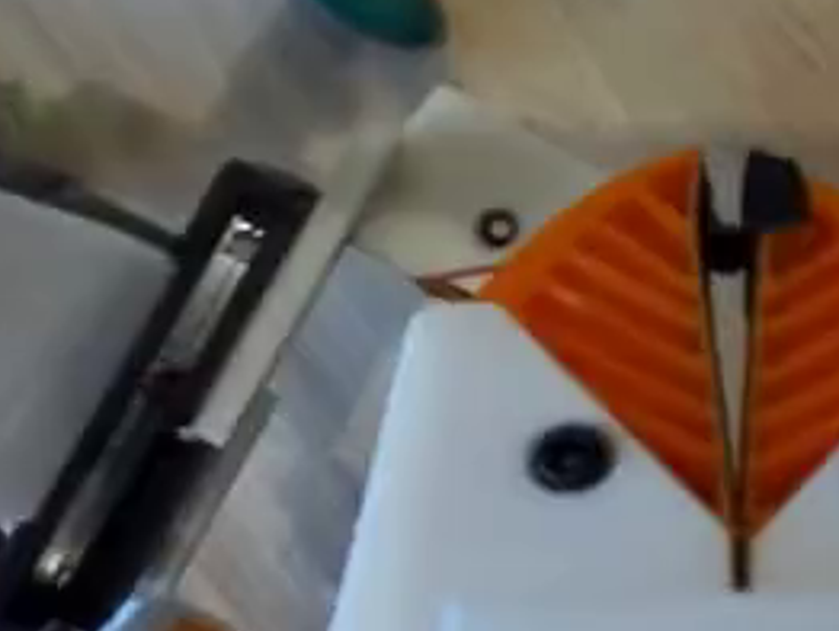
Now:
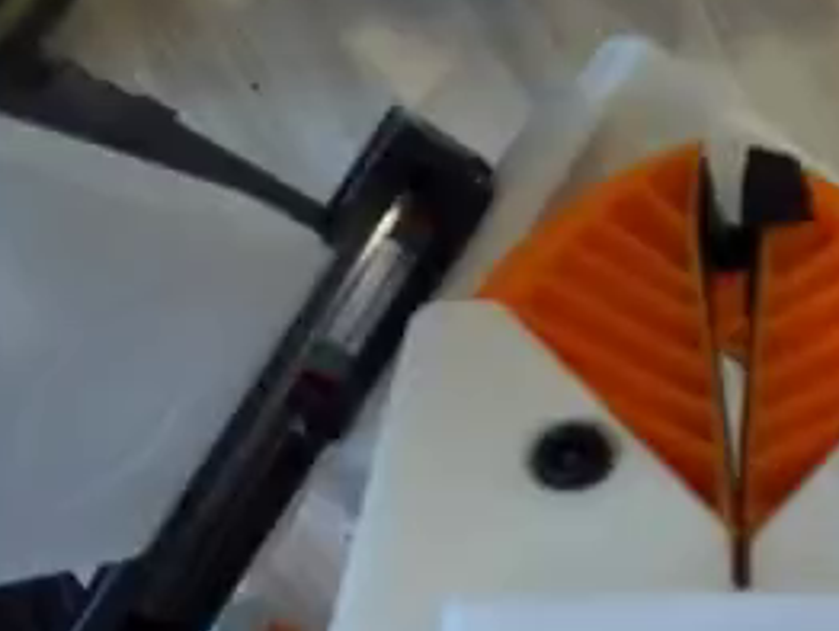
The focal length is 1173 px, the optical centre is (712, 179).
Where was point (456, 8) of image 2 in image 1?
[390, 115]
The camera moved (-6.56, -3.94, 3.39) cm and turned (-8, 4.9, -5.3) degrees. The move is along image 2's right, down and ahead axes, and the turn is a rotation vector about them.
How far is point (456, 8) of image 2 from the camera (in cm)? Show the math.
Match in image 1: (390, 115)
Lens distortion: small
With the camera's turn undone = (390, 115) rotated by (8, -4.9, 5.3) degrees = (287, -92)
Shift in x = 287 - 456 = -169 px
Pixels from centre = 287 - 712 = -425 px
Depth = (focal length * move right - pixels from centre * move ahead) / shift = (1173 * (-6.56) - (-425) * 3.39) / (-169) = (-7694.88 - (-1440.75)) / (-169) = -6254.13 / (-169) = 37.0 cm
